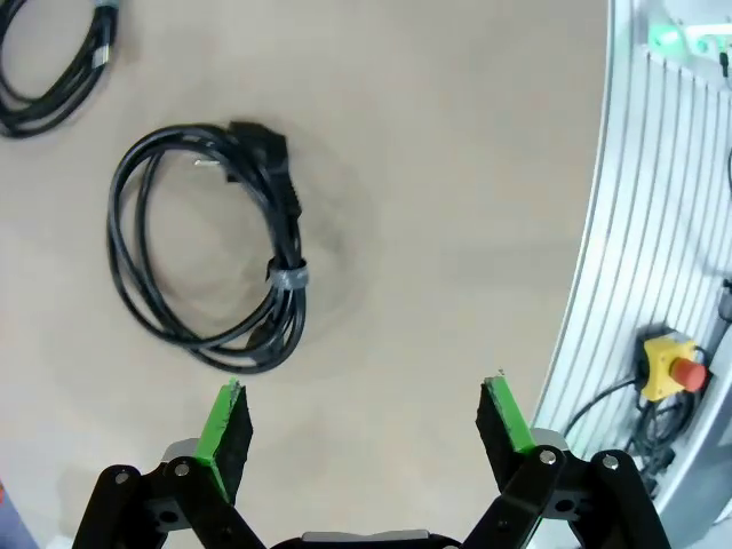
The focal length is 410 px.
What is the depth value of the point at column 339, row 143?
Estimated at 25.0 centimeters.
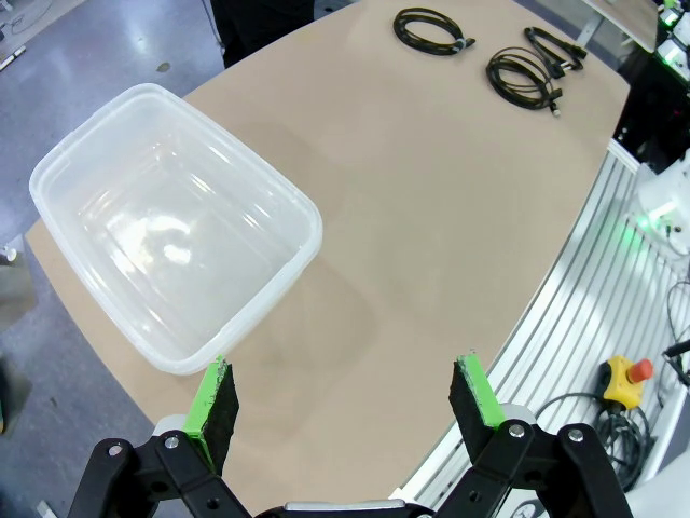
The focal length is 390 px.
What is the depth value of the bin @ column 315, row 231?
Estimated at 36.1 centimeters.
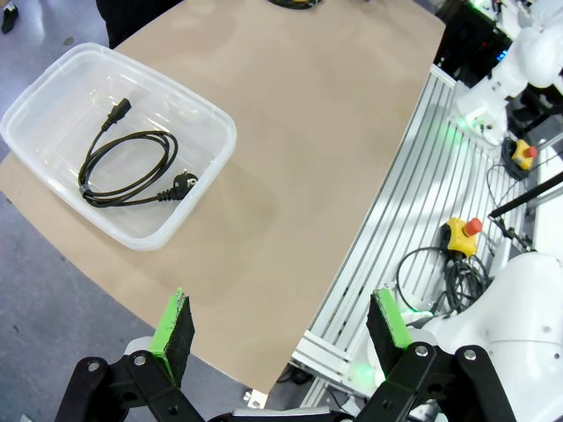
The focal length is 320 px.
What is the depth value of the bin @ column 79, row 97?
Estimated at 45.9 centimeters.
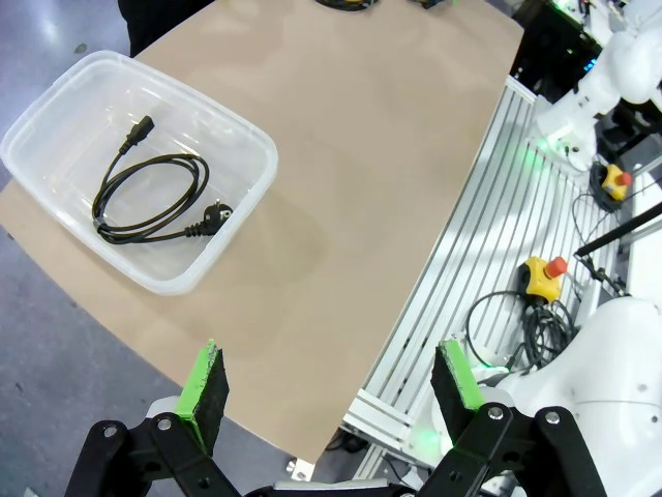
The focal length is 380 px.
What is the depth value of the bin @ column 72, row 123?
Estimated at 42.8 centimeters.
